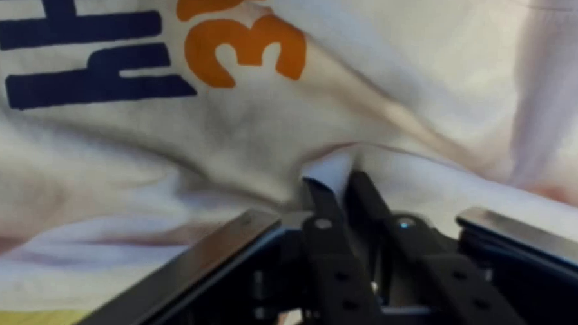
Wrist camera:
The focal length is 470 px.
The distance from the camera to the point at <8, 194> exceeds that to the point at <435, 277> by 5.4 centimetres.
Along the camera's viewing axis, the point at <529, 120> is 18.1 centimetres out.
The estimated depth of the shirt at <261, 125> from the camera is 16.5 centimetres.
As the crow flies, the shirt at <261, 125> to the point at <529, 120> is 10.0 centimetres.
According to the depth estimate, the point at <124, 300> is 9.5 centimetres from the camera.
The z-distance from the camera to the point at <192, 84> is 15.8 centimetres.
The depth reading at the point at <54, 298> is 15.7 centimetres.
